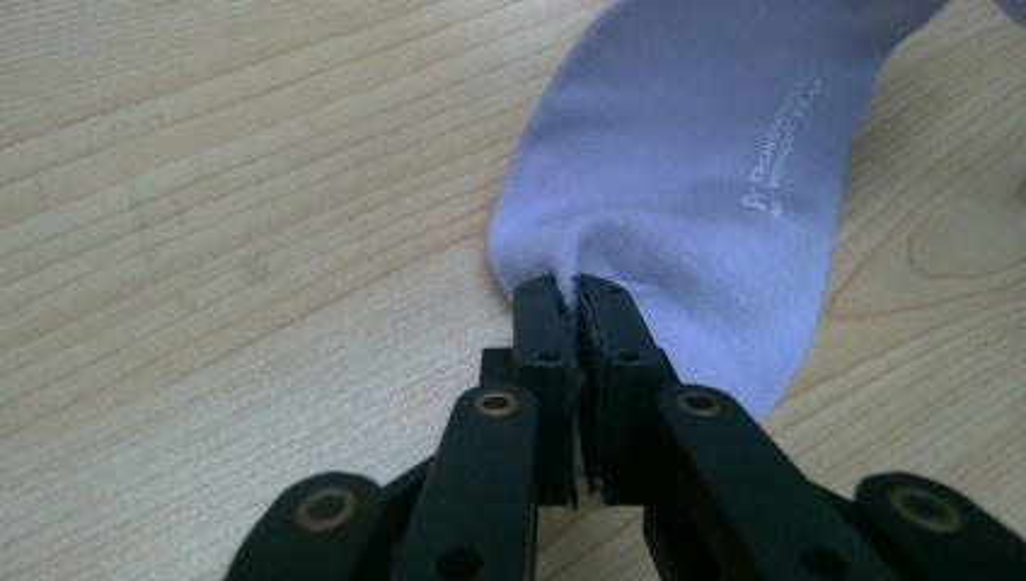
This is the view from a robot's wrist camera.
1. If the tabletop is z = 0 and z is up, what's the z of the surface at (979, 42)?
Measured up from the tabletop, the surface at (979, 42) is at 0.0 centimeters.
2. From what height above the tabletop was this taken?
The camera is 11.4 centimeters above the tabletop.
